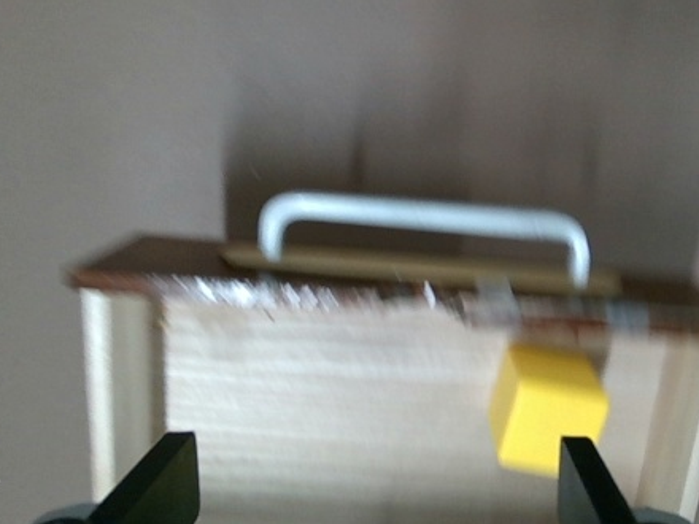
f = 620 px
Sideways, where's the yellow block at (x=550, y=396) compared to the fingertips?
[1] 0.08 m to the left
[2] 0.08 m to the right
2
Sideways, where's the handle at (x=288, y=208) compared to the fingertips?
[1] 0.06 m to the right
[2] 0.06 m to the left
2
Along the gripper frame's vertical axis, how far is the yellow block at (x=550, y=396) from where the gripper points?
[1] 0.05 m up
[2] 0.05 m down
2
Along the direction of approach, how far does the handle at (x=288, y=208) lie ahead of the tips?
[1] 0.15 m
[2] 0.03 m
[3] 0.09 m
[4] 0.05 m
1
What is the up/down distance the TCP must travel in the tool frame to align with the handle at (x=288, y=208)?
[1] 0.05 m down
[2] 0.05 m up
2
